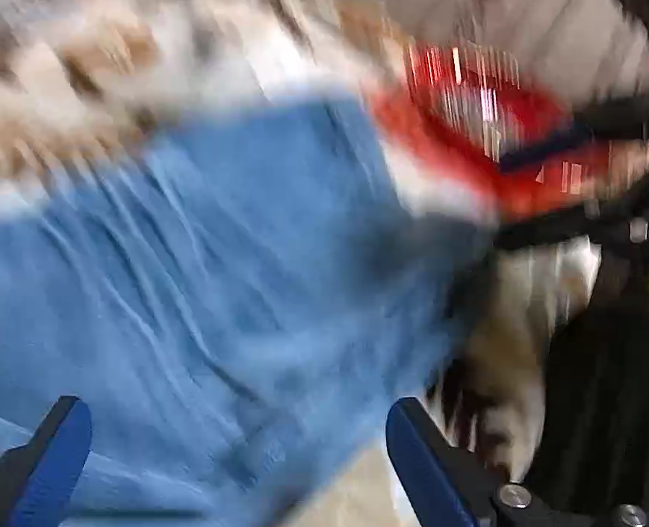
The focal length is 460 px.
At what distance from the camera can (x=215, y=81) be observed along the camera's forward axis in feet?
1.235

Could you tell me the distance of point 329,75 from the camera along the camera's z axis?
1.419 feet

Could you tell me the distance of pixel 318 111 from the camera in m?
0.269

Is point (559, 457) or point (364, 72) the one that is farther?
point (364, 72)

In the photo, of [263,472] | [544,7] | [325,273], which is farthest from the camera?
[544,7]

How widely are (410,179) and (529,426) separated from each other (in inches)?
7.40

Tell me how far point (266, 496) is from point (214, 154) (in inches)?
6.63

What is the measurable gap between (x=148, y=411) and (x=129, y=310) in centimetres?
4.5

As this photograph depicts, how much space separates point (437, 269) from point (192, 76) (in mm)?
279

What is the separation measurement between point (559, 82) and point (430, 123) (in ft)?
0.635

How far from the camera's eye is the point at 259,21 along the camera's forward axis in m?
0.507

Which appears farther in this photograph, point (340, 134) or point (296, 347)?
point (340, 134)

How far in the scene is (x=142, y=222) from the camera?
0.664 feet

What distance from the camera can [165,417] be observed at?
15.8 cm

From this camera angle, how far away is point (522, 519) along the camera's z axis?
0.067m

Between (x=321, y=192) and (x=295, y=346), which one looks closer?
(x=295, y=346)

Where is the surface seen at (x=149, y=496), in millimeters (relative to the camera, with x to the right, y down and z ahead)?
(-56, 79, 132)

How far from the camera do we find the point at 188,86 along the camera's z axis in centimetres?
36.2

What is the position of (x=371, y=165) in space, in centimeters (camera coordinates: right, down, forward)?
(2.9, -5.8, 26.8)

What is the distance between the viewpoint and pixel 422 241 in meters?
0.249

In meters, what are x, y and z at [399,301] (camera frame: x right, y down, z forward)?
(0.037, 0.018, 0.222)

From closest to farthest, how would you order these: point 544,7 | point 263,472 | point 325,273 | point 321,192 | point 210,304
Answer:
point 263,472
point 210,304
point 325,273
point 321,192
point 544,7

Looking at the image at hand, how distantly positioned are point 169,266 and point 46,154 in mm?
158
